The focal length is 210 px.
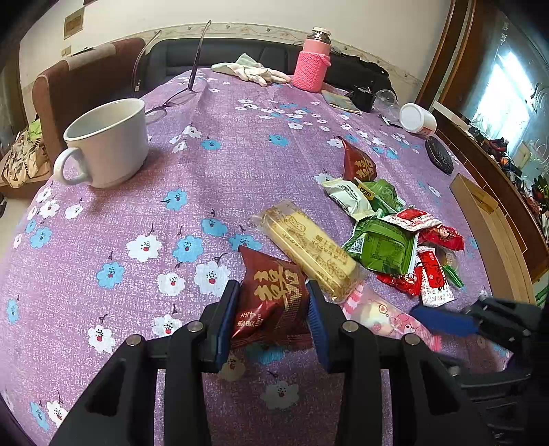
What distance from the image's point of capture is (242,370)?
9.8cm

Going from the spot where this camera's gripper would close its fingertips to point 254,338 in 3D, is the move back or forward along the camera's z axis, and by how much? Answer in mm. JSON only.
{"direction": "back", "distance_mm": 36}

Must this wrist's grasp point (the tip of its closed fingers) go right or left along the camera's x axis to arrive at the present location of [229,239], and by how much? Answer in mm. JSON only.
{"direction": "left", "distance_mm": 31}

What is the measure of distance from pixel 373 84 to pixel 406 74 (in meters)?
0.499

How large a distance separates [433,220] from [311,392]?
180mm

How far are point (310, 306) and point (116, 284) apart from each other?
124 millimetres

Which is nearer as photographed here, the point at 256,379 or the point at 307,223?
the point at 256,379

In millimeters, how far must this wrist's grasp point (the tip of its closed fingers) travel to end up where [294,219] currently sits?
55

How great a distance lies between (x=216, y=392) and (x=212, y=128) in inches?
10.65

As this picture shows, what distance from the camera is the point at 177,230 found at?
144 millimetres

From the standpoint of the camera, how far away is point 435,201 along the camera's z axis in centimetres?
24.8

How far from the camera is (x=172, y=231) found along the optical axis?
144mm

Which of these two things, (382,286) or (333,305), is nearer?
(333,305)

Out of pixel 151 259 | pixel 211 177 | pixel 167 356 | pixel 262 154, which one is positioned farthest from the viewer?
pixel 262 154

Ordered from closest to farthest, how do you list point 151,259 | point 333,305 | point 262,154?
point 333,305 → point 151,259 → point 262,154

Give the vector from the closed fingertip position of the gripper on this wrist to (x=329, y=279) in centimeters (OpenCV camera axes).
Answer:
(3.8, -0.3, 0.4)

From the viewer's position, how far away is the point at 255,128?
0.856 feet

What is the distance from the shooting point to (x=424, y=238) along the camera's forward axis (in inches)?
6.90

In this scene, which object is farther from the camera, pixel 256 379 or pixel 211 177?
pixel 211 177

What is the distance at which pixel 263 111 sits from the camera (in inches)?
12.16

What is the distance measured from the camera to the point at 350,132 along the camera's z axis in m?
0.308

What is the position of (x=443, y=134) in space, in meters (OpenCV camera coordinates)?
(1.133, -0.640, 0.951)

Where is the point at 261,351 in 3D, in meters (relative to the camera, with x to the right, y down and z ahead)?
(-0.006, 0.069, 0.107)

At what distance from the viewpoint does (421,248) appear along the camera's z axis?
17.6cm

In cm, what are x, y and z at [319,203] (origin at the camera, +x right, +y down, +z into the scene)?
(4.3, -2.5, 19.1)

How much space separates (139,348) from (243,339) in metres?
0.049

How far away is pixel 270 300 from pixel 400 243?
110 mm
